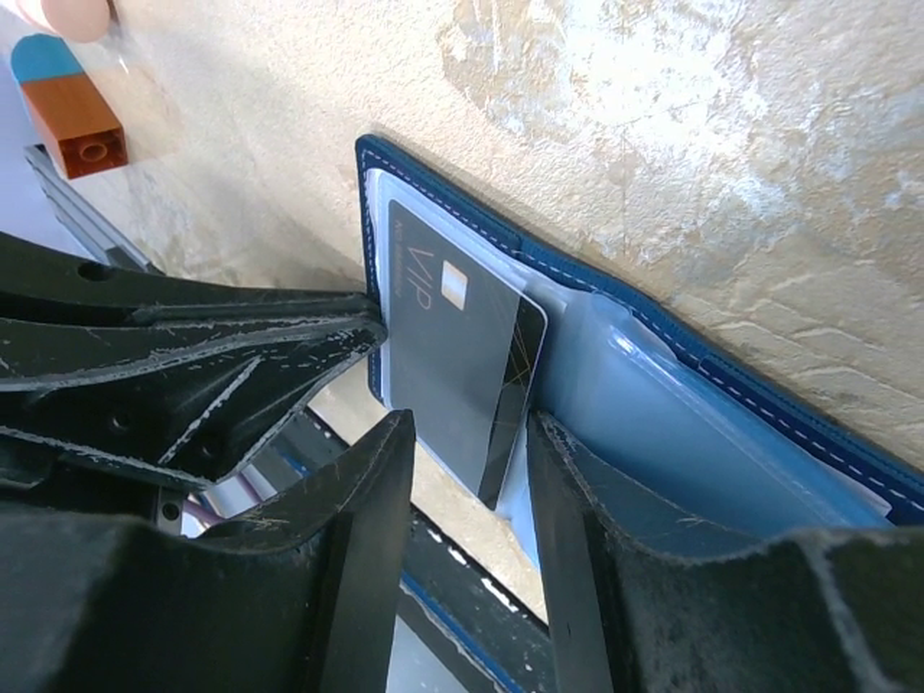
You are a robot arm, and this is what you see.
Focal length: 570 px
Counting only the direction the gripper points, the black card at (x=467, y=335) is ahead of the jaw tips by thirteen millimetres.
